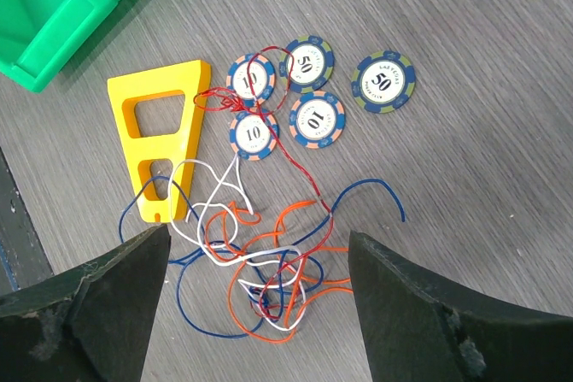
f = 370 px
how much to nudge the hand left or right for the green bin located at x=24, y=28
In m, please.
left by 0.233
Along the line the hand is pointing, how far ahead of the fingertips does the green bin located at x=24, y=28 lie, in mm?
271
